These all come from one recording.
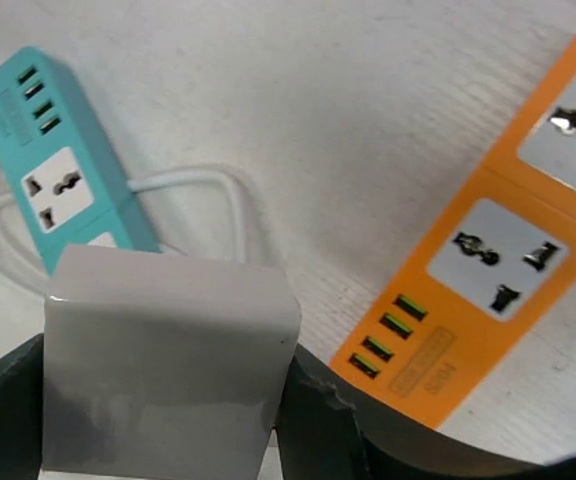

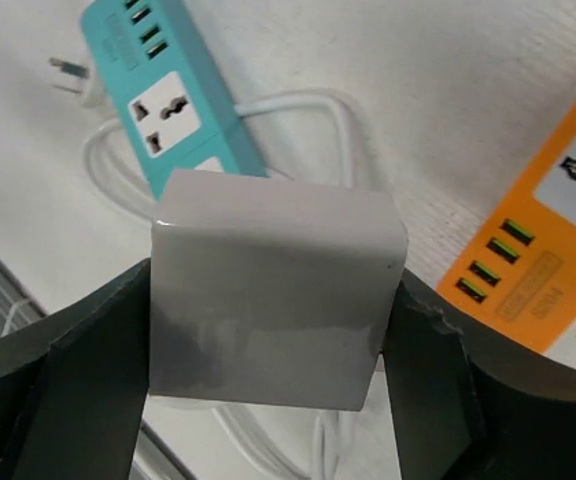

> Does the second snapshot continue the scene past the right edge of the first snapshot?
No.
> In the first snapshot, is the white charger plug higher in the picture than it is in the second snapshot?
No.
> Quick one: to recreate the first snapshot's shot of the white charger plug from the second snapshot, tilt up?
Yes.
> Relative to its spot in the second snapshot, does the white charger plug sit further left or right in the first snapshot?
Left.
